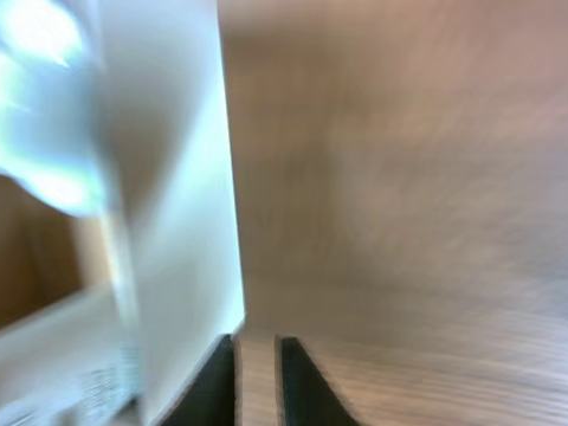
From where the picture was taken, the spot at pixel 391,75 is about 19 cm away.
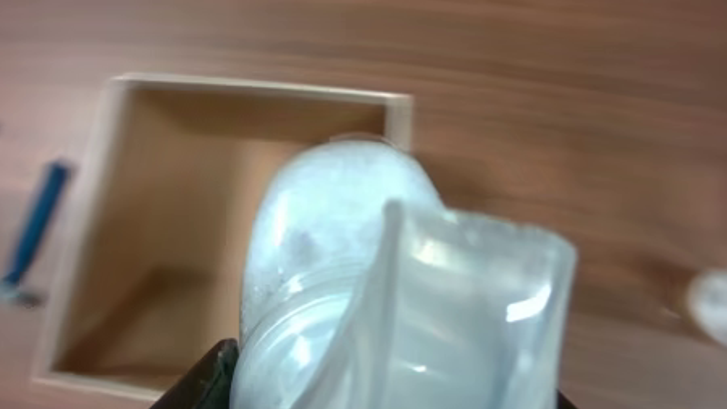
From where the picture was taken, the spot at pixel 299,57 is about 44 cm away.
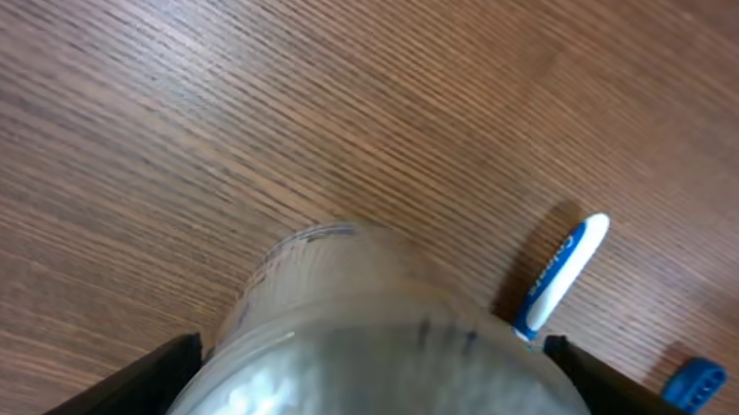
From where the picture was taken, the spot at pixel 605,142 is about 15 cm away.
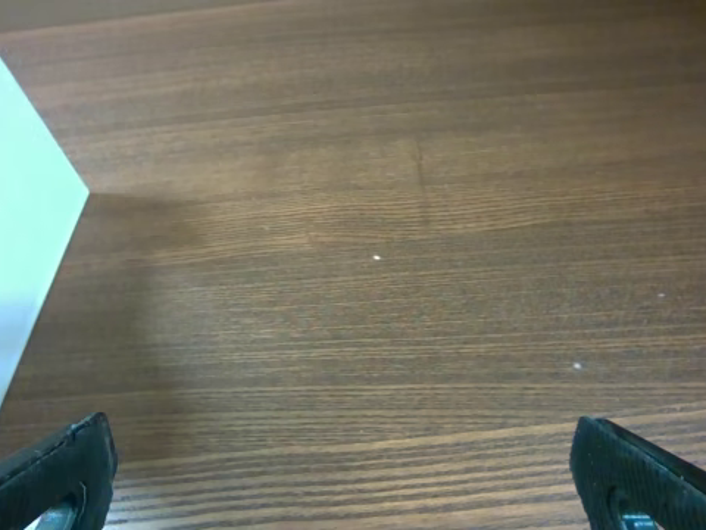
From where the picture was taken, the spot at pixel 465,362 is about 23 cm away.
